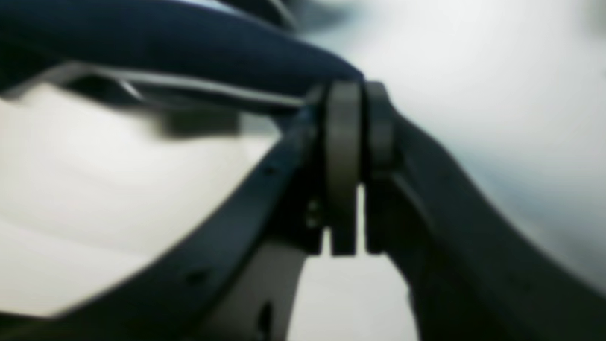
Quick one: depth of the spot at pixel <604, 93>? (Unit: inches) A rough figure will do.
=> Somewhere near 9 in.
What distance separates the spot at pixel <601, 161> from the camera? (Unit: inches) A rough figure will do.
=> The depth is 9 in.
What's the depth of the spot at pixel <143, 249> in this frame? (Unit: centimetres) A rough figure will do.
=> It's roughly 24 cm from the lens.
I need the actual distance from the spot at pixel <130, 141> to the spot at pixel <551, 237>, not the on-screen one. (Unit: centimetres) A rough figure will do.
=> Roughly 25 cm.
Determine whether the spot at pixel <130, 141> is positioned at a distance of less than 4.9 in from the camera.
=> No
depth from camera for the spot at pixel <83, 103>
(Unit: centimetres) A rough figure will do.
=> 25 cm.
